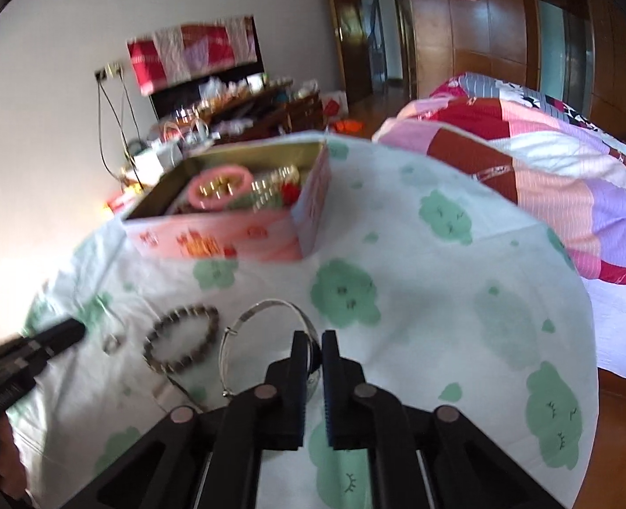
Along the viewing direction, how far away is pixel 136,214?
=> 25.2 centimetres
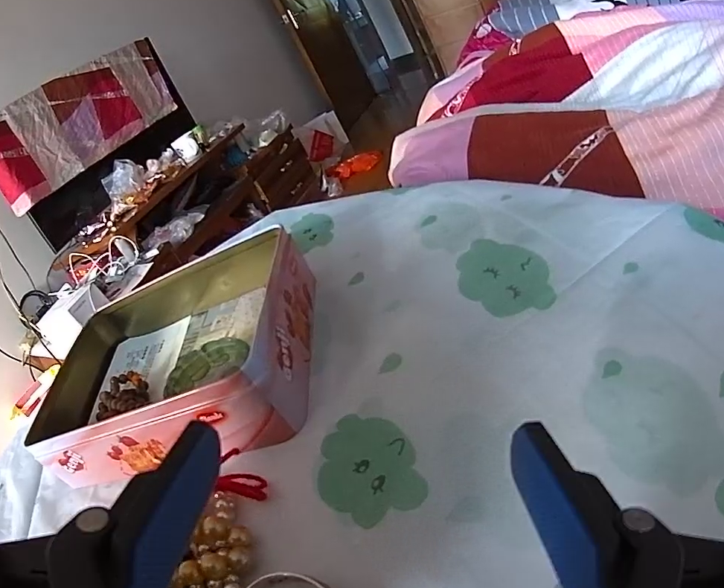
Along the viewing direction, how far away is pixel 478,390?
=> 18.5 centimetres
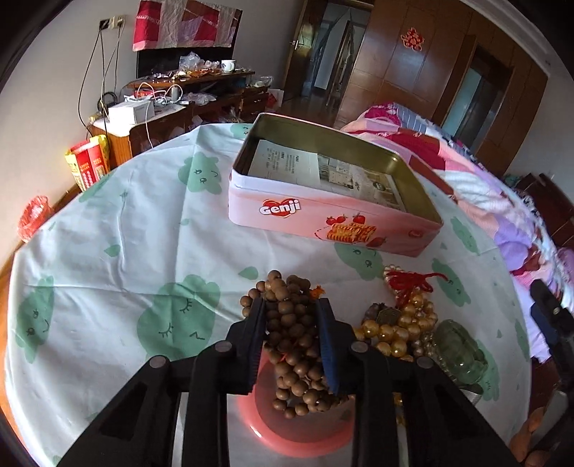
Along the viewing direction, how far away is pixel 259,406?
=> 9.4 centimetres
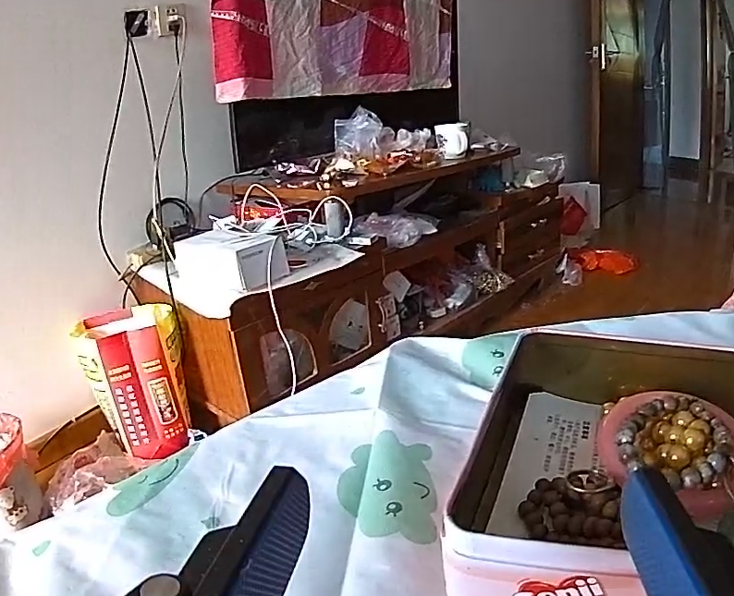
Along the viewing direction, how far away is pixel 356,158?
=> 141.3 centimetres
